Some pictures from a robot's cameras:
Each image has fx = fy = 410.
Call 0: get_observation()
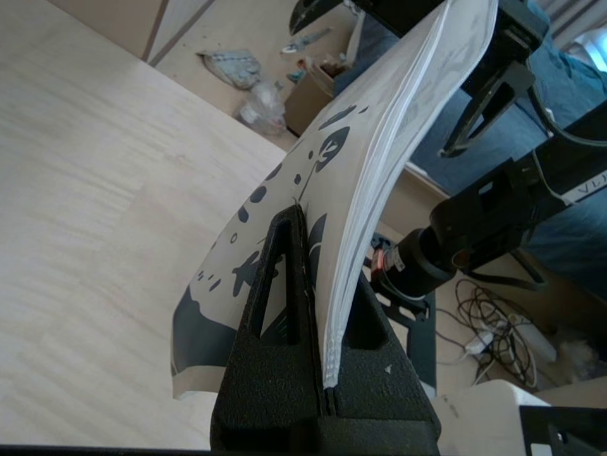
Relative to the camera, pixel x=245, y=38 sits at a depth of 6 ft.
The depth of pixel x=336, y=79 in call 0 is 5 ft.
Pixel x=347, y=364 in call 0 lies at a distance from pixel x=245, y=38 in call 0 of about 7 ft.
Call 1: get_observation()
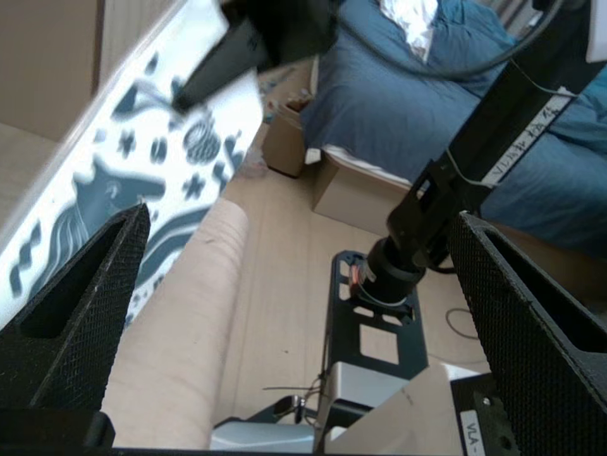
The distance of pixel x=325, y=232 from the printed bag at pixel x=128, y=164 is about 5 ft.
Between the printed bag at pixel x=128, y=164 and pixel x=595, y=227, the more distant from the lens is pixel x=595, y=227.
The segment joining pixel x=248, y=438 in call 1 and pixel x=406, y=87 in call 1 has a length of 4 ft.
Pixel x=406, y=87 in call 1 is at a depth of 5 ft.
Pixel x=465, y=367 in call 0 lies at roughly 5 ft from the camera.
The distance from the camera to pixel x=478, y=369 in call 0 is 5 ft.
